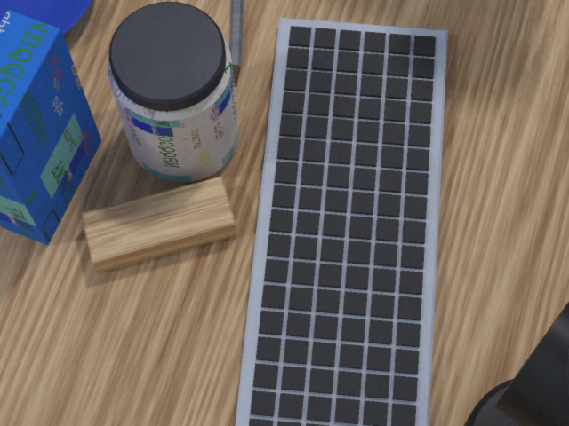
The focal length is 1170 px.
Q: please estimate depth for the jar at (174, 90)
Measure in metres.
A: 0.751 m
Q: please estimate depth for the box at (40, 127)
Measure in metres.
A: 0.754 m
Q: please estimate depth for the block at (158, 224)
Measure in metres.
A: 0.830 m
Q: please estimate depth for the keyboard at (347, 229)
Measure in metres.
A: 0.840 m
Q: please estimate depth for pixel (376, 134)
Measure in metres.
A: 0.864 m
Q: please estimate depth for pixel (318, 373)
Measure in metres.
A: 0.798 m
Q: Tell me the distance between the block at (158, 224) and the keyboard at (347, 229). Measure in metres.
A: 0.134 m
